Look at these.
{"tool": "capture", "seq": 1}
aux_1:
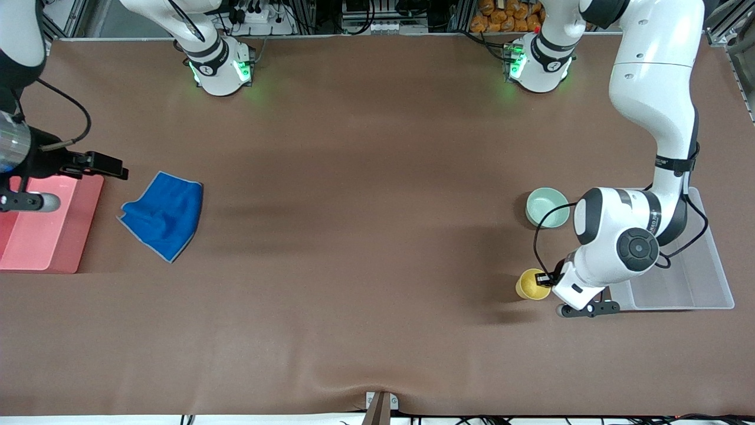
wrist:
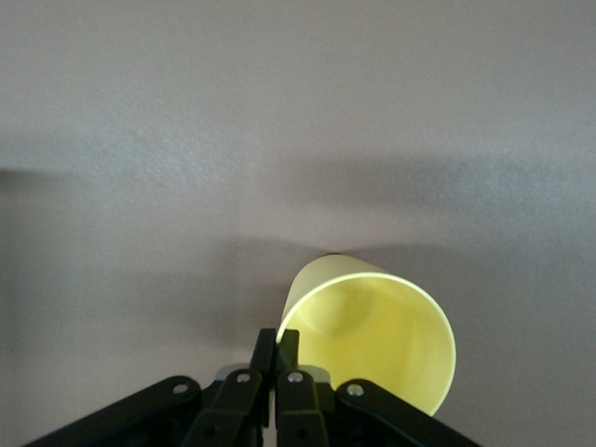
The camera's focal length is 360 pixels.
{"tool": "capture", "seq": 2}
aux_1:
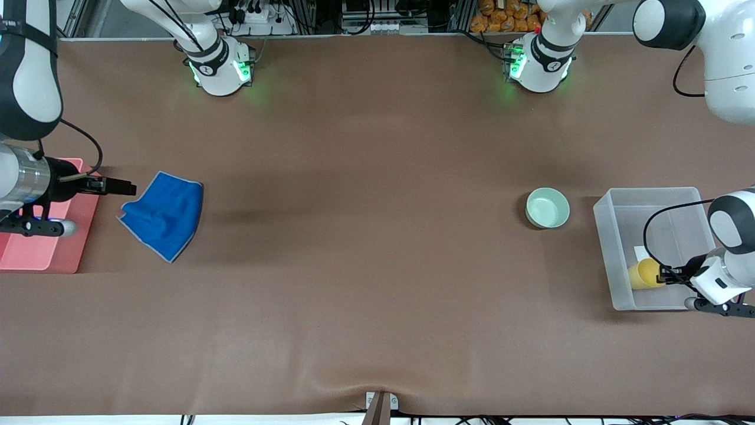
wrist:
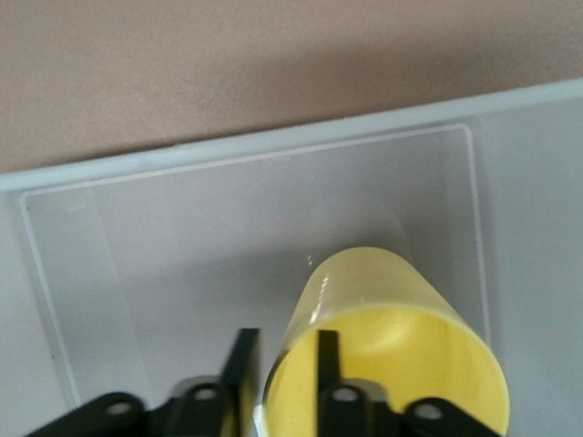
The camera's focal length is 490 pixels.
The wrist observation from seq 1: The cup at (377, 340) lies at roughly 21.6 centimetres from the camera.
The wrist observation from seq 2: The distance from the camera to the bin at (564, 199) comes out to 21.9 centimetres.
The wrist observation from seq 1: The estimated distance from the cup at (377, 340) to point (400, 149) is 11.6 centimetres.
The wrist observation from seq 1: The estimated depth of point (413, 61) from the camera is 21.1 centimetres.
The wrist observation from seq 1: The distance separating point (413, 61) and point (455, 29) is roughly 3.0 centimetres.
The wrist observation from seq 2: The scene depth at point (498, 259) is 22.8 centimetres.
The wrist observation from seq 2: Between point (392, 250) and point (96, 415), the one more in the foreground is point (96, 415).
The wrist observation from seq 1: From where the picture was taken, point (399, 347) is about 19.8 centimetres away.
